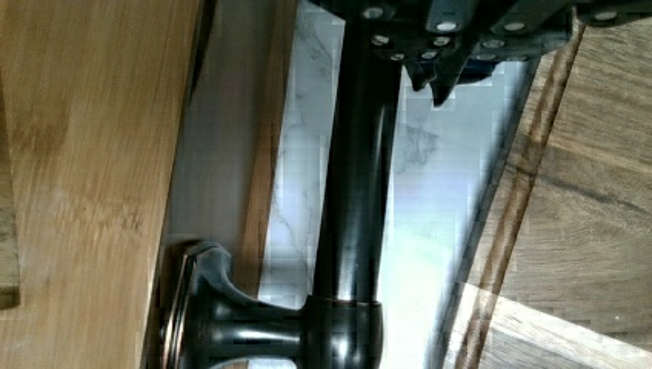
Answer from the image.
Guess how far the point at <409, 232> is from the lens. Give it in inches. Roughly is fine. 9 in
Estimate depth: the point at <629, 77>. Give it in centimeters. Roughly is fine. 22 cm
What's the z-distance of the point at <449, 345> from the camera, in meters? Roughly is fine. 0.21 m
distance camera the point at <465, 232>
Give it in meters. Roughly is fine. 0.22 m
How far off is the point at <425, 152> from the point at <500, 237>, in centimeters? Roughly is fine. 5 cm
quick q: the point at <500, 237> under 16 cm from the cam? No
